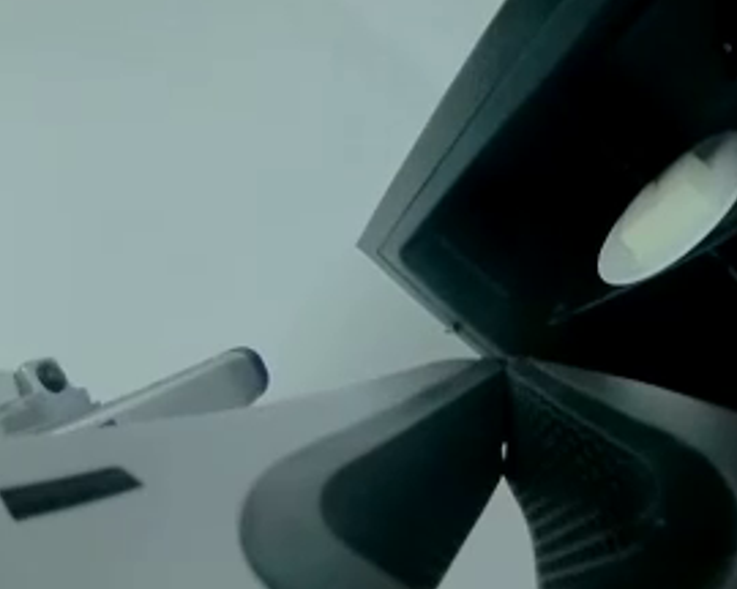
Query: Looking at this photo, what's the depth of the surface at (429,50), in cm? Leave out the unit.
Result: 72.2
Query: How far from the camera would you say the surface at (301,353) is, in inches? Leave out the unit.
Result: 27.3
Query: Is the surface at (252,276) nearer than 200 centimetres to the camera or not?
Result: yes
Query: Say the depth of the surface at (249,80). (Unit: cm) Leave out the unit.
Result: 80.6
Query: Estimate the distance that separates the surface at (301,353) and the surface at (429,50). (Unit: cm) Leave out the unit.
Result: 60.5
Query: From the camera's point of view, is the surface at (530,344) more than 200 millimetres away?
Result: yes
